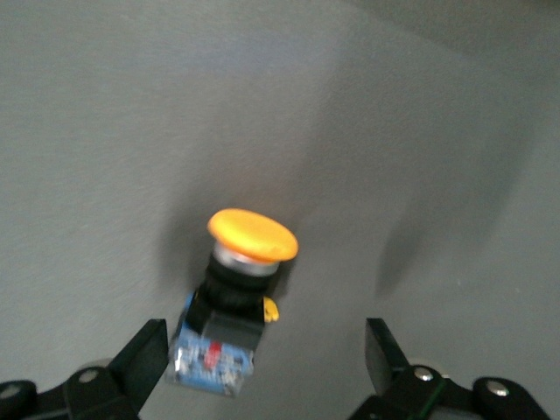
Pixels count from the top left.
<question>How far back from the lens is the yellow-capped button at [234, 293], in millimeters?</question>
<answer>Roughly 142 millimeters from the viewpoint.</answer>
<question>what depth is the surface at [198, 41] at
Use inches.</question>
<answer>Its depth is about 5.7 inches.</answer>
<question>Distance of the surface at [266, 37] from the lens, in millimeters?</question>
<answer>I'd estimate 147 millimeters.</answer>
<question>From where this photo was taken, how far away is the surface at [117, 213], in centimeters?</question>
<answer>Roughly 15.4 centimeters from the viewpoint.</answer>
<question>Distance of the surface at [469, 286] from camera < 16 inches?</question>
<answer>yes</answer>
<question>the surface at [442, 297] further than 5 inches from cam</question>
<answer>yes</answer>
